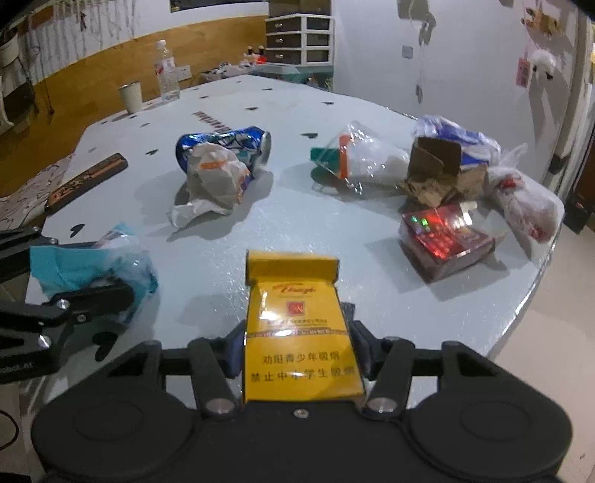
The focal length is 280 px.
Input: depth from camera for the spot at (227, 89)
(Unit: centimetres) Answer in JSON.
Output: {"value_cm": 76.9}
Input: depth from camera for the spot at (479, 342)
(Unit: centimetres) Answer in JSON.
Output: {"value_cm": 15.9}
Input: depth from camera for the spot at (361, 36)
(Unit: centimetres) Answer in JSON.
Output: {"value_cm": 98.9}
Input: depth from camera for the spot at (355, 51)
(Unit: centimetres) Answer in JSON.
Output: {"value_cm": 106.3}
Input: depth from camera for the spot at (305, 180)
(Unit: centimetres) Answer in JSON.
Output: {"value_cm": 31.2}
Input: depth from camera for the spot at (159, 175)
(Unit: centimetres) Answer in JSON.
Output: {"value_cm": 34.7}
